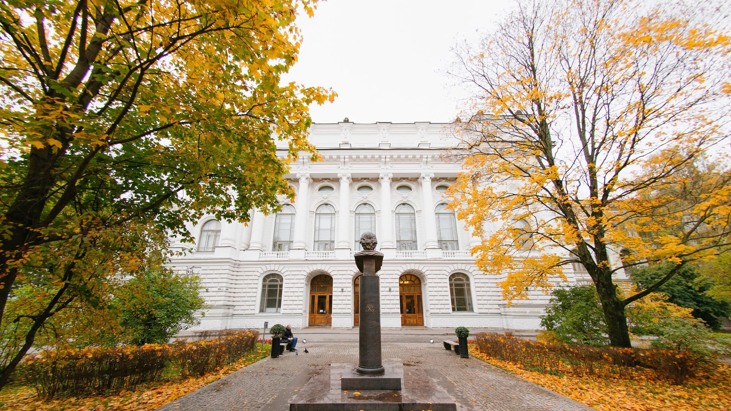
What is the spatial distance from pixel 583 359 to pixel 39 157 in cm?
1299

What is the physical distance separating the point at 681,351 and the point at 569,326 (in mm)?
3406

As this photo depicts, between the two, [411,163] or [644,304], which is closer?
[644,304]

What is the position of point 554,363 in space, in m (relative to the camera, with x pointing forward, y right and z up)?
(8.43, 5.68, -4.74)

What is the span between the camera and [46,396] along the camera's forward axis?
244 inches

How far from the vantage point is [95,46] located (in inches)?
176

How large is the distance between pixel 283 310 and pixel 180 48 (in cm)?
2020

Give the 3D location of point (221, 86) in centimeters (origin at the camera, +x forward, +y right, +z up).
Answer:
(536, -274, 226)

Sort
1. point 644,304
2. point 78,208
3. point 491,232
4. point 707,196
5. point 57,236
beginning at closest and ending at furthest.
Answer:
point 57,236
point 78,208
point 707,196
point 644,304
point 491,232

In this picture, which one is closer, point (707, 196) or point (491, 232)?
point (707, 196)

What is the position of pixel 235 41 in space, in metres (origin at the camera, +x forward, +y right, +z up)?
(4.52, -2.09, 2.63)

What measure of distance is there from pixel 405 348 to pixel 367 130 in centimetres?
2105

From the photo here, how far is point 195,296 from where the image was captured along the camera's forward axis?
12.1 metres

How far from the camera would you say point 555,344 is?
9805mm

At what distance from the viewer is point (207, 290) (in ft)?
67.8

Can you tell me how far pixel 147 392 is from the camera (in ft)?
22.1

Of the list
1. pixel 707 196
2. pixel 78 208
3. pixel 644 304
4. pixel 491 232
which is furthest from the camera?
pixel 491 232

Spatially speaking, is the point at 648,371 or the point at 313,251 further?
the point at 313,251

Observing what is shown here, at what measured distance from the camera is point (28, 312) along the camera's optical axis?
15.7 feet

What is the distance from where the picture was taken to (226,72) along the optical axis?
16.0 ft

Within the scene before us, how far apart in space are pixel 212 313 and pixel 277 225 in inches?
338

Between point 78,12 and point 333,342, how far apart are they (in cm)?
1524

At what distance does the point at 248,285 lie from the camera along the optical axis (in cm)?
2272
